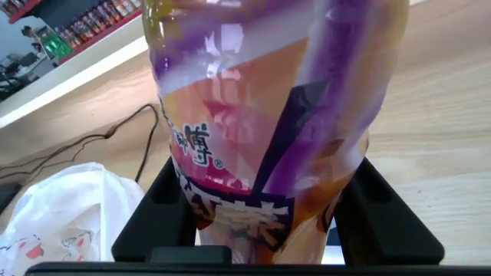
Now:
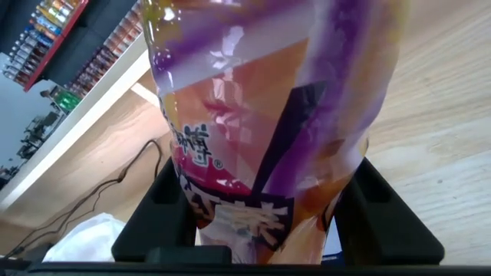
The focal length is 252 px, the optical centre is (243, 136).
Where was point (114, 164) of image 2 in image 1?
[105, 119]
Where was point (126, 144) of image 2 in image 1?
[123, 102]
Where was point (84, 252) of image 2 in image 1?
[66, 196]
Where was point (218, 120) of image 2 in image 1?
moved
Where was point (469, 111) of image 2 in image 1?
[457, 139]
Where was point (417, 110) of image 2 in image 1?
[414, 130]
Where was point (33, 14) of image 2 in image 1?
out of view
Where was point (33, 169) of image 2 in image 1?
[22, 105]
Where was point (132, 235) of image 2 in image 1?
on the gripper
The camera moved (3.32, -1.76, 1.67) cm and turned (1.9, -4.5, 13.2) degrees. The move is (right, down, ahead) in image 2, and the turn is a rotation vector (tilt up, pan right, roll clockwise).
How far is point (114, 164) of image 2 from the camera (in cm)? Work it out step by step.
In image 1: (105, 119)
Lens distortion: small
With the camera's turn undone = (105, 119) rotated by (-1.9, 4.5, -13.2) degrees = (130, 156)
Shift in x = 130 − 114 = 16 px
Pixels from centre = 130 − 243 = -113 px
Depth = (focal length × move right − pixels from centre × move ahead) / shift = (252 × 3.32 − (-113) × 1.67) / 16 = (836.64 − (-188.71)) / 16 = 1025.35 / 16 = 64.1 cm
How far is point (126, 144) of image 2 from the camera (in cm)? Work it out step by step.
In image 1: (123, 102)
Lens distortion: small
With the camera's turn undone = (123, 102) rotated by (-1.9, 4.5, -13.2) degrees = (143, 136)
Shift in x = 143 − 126 = 17 px
Pixels from centre = 143 − 243 = -100 px
Depth = (focal length × move right − pixels from centre × move ahead) / shift = (252 × 3.32 − (-100) × 1.67) / 17 = (836.64 − (-167)) / 17 = 1003.64 / 17 = 59.0 cm
